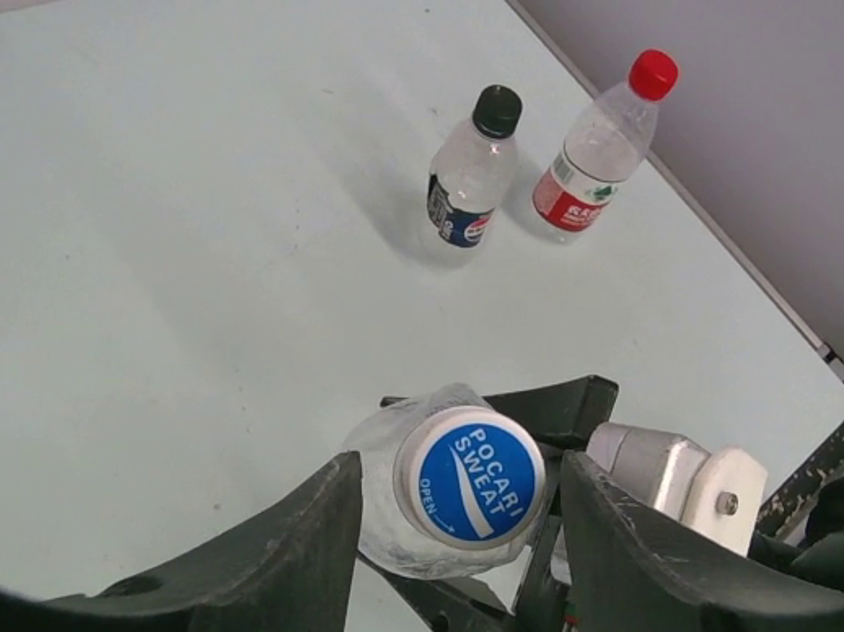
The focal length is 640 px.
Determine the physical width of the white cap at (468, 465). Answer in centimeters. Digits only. 3.5
